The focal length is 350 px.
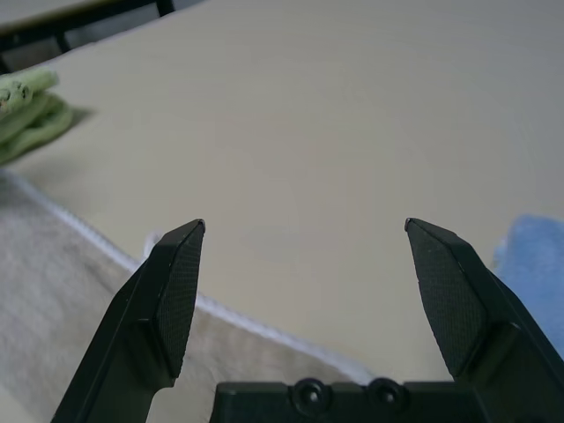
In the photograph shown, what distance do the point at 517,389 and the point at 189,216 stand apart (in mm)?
275

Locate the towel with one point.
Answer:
(54, 264)

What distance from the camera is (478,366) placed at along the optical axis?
0.083m

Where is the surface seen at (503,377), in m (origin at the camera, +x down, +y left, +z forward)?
(0.038, -0.051, 0.077)

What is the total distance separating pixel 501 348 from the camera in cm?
7.7

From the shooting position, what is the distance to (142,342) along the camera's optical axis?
79 millimetres

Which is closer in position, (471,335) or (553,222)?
(471,335)

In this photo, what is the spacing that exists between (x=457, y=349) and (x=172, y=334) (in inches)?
2.89

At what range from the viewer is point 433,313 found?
104 millimetres

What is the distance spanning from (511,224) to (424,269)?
21.2 cm

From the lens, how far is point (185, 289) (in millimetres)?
103

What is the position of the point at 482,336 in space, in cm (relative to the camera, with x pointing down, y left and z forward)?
(2.8, -4.7, 7.8)

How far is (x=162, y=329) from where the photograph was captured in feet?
0.269

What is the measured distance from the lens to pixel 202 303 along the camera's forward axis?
26.0 cm

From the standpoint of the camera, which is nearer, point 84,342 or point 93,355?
point 93,355

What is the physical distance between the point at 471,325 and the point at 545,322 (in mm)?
147

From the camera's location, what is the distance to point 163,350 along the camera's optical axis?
0.274ft

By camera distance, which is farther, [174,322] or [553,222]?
[553,222]
